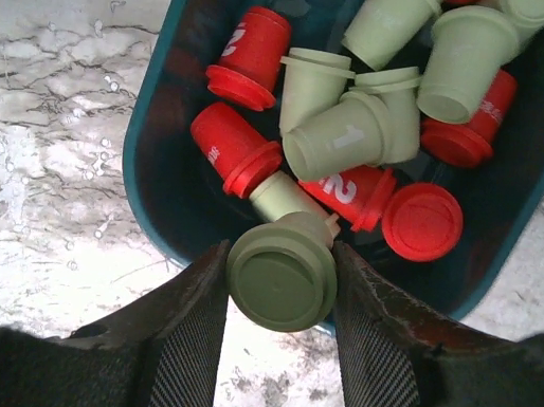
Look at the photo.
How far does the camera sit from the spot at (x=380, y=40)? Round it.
19 centimetres
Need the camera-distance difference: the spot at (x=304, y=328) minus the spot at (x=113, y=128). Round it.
-11 centimetres
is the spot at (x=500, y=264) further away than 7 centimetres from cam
yes
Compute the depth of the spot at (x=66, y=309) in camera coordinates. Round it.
26 centimetres
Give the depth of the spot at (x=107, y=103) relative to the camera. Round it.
24 centimetres
